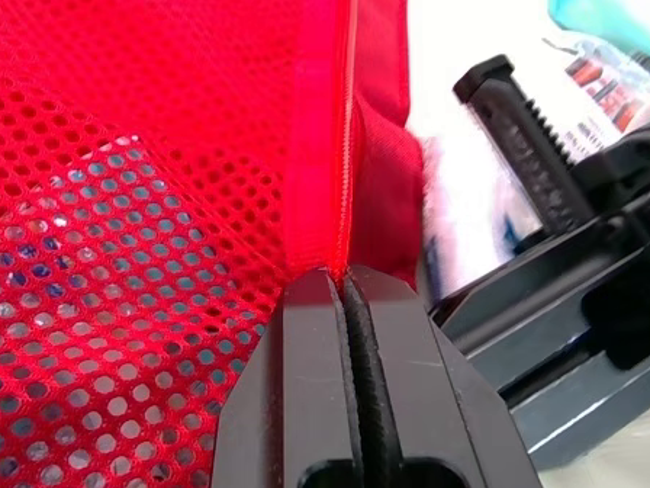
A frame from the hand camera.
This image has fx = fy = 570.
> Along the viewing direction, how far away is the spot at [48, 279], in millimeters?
That's 108 millimeters.
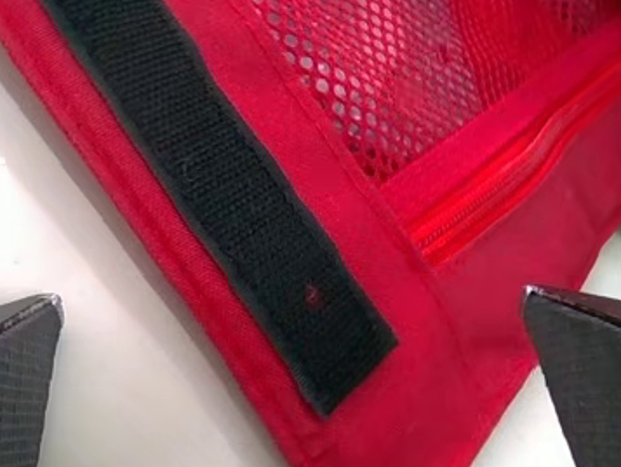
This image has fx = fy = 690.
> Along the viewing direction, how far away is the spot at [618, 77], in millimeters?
That's 231 millimeters.
